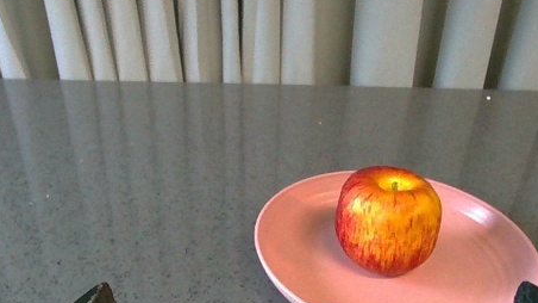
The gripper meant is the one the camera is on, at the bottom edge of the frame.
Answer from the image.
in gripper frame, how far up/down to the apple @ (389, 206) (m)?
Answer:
0.091 meters down.
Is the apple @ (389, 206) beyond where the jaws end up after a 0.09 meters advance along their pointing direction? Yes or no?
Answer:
Yes.
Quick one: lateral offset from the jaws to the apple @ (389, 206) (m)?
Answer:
0.071 meters right.
